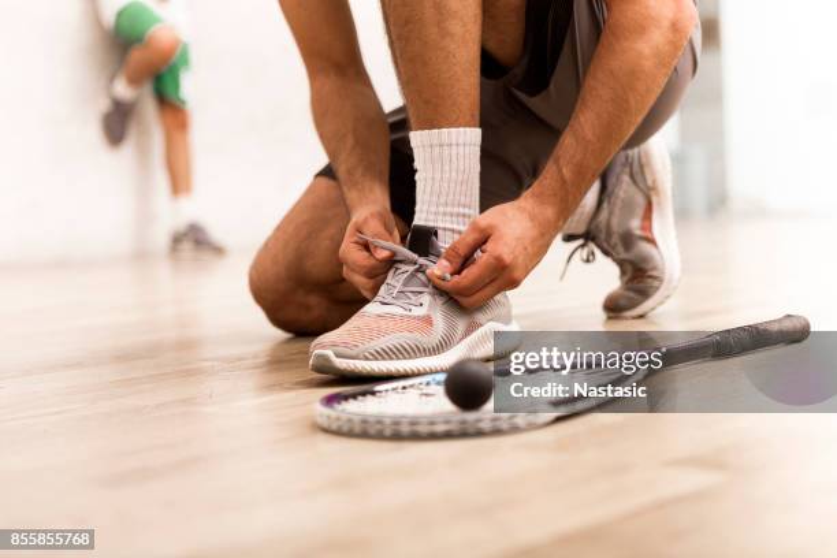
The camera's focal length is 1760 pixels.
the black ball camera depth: 139 centimetres
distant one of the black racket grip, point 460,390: The black racket grip
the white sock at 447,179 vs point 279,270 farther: Point 279,270
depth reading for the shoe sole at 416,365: 164 centimetres
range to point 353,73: 199 centimetres
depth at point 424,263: 171 centimetres
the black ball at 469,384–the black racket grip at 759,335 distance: 43 centimetres
